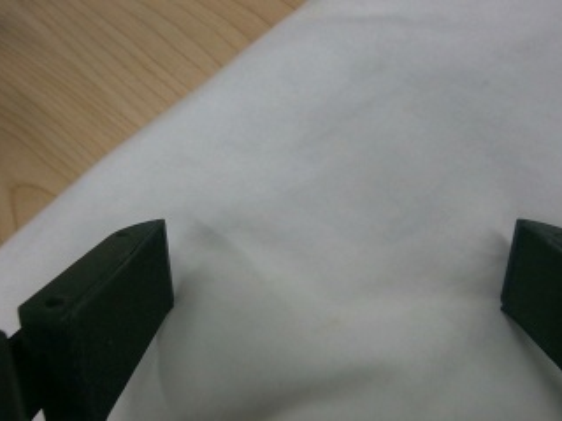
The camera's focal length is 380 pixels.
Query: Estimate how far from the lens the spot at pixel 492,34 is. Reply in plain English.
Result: Close to 149 mm.
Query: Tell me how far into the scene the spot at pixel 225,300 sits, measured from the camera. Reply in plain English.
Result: It's 116 mm away.
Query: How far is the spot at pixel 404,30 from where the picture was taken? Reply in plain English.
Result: Around 155 mm.
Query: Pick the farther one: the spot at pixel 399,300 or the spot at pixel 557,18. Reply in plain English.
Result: That's the spot at pixel 557,18.
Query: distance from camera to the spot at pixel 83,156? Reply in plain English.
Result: 146 mm.
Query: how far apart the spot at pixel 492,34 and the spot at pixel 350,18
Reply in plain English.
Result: About 59 mm.
